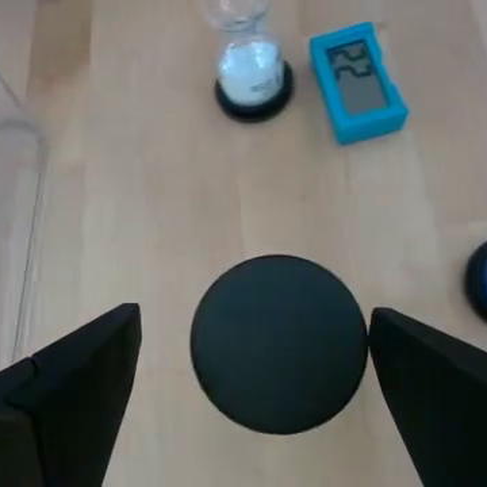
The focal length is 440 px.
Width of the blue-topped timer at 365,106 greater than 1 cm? Yes.
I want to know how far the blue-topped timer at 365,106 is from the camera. 22.6 cm.
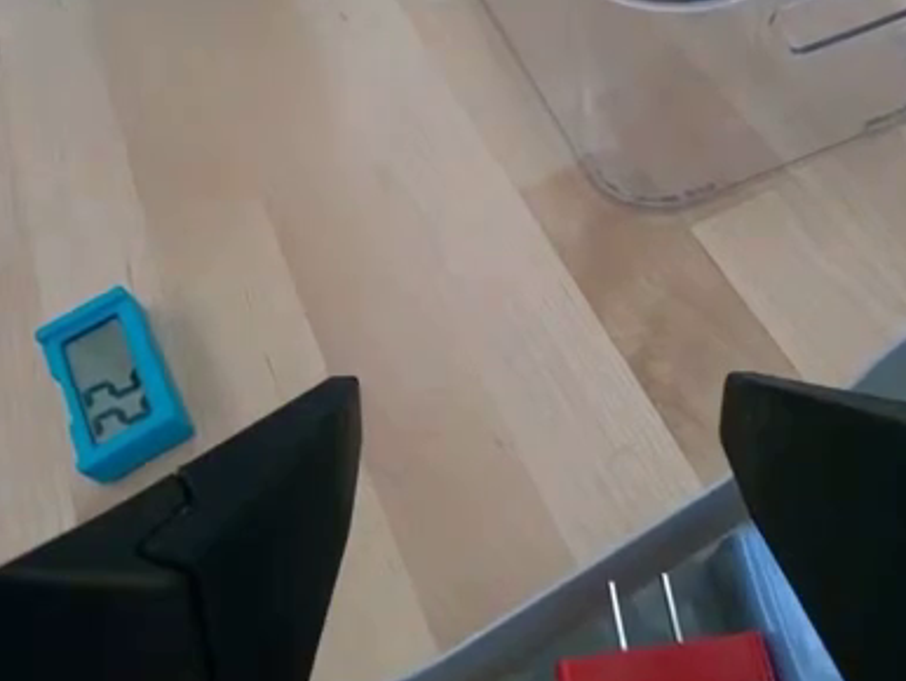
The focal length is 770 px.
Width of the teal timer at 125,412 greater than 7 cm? No.
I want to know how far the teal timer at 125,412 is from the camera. 25.7 cm.
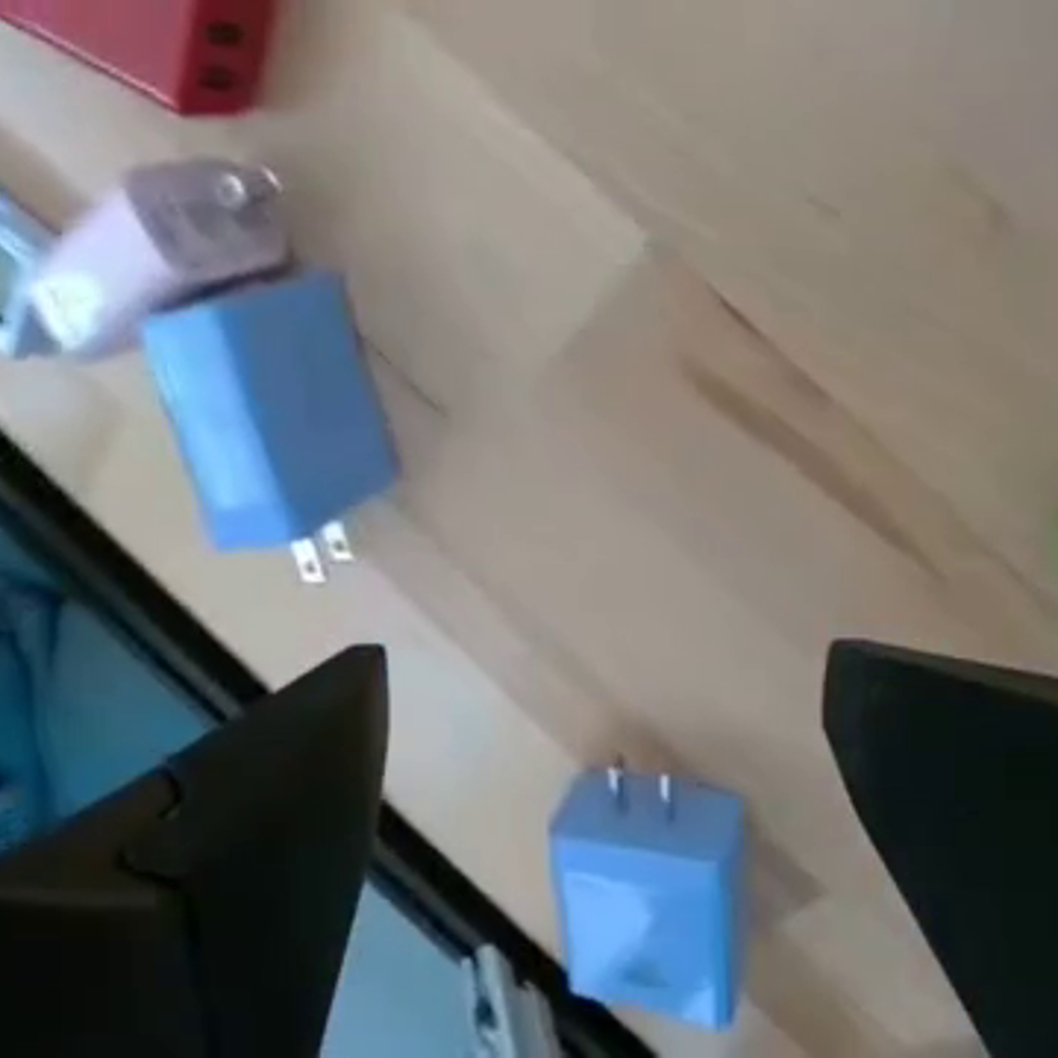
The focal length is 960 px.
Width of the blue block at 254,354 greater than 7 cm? No.
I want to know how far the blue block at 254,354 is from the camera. 20.3 cm.
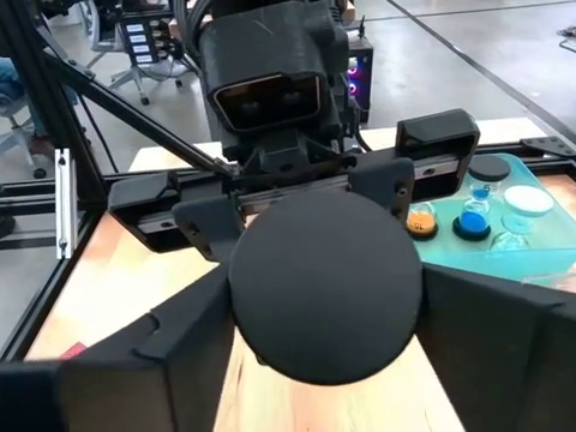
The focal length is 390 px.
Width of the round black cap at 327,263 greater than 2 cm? Yes.
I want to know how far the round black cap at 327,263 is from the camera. 9.0 cm.
